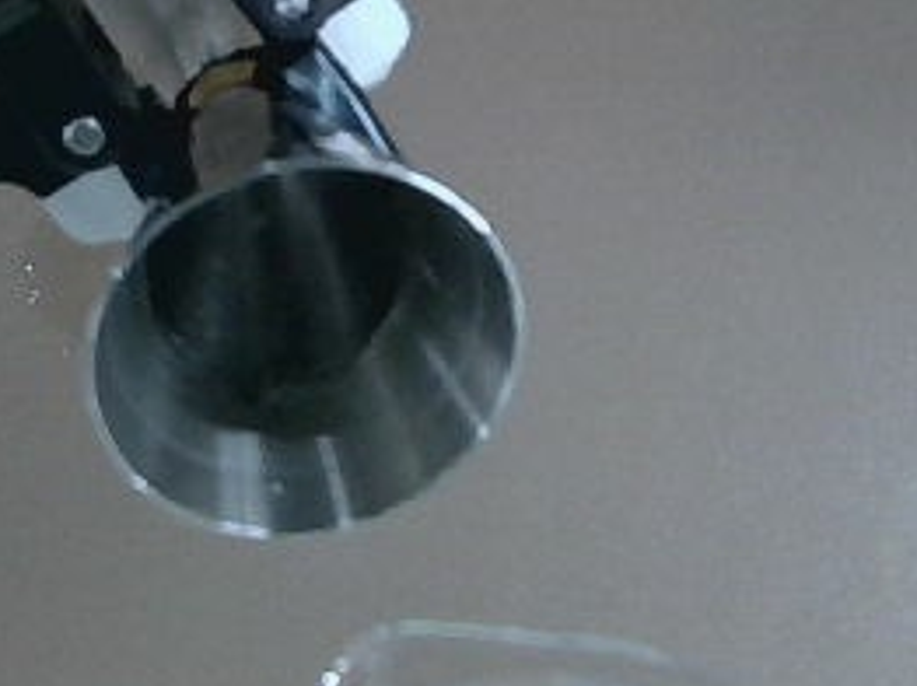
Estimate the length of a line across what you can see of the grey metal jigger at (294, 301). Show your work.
True size ≈ 4.6 cm
Edge pixels: (145, 230), (501, 401)
Size in pixels = √((501 − 145)² + (401 − 230)²) = 395 px
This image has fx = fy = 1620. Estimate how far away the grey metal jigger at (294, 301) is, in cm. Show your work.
Depth = focal length × true size / size in pixels = 1620 × 4.6 / 395 = 18.9 cm
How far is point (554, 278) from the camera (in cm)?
43.1
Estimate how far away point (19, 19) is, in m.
0.204
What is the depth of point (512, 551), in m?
0.432
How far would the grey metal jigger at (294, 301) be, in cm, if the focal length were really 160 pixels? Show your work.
Depth = focal length × true size / size in pixels = 160 × 4.6 / 395 = 1.9 cm
